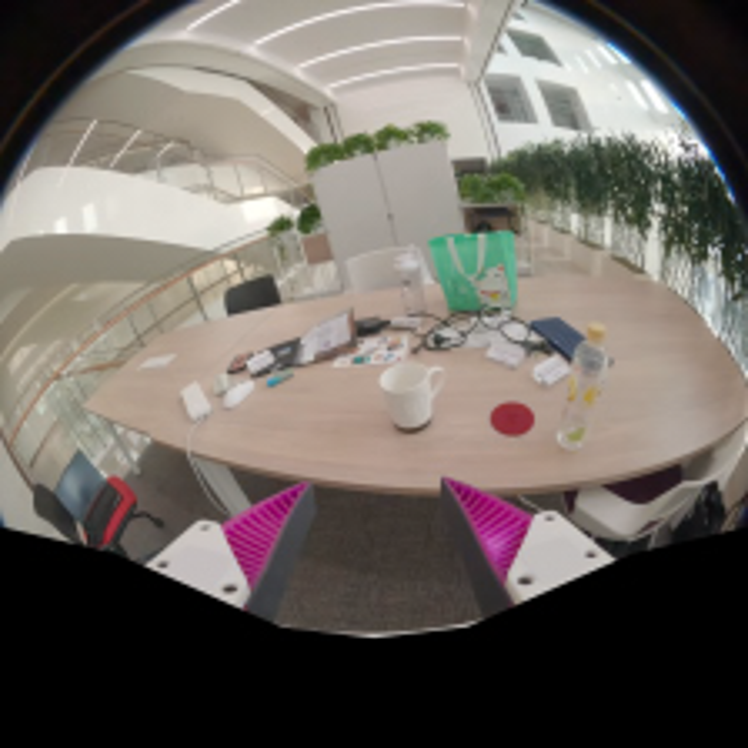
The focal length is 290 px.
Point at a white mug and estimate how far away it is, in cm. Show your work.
Pixel: (412, 395)
Opposite edges: (409, 362), (409, 429)
Apparent span = 429 - 362 = 67 px
Physical span ≈ 12.8 cm
Distance = focal length * physical span / apparent span = 290 * 12.8 / 67 = 55.4 cm
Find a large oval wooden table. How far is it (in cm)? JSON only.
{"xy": [318, 429], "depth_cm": 62.4}
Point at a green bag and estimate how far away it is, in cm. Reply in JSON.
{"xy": [475, 265], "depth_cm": 82.3}
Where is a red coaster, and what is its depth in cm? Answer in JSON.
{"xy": [512, 419], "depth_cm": 51.4}
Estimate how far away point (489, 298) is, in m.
0.860
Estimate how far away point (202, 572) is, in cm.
6.3
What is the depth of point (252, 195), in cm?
448.4
